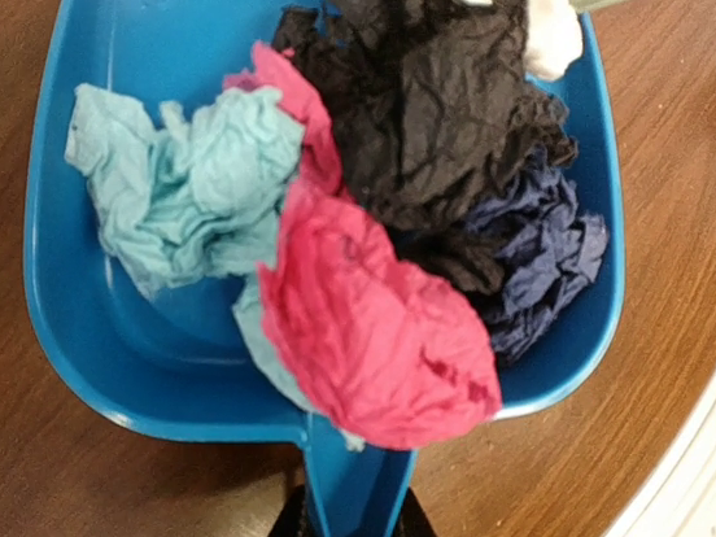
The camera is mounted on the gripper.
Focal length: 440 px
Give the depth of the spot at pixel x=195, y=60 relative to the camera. 8.2 centimetres
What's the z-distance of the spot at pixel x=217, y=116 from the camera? 6.7 centimetres
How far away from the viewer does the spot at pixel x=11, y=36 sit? 7.8 centimetres
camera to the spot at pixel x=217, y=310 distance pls 8.4 centimetres
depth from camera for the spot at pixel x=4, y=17 7.7 centimetres
